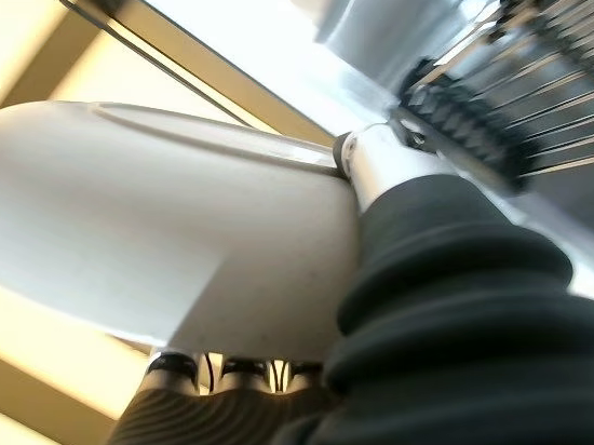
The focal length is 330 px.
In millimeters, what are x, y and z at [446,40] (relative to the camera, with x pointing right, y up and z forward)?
(160, 196, 365)

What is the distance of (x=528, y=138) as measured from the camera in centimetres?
40.6

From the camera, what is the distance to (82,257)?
72mm

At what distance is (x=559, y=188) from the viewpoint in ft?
1.43

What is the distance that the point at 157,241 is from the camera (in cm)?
7.5

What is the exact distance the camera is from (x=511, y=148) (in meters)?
0.41

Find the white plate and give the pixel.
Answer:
(127, 231)

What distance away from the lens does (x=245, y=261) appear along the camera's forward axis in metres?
0.08

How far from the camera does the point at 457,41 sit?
365 millimetres

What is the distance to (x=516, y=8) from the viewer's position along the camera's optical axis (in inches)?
12.50
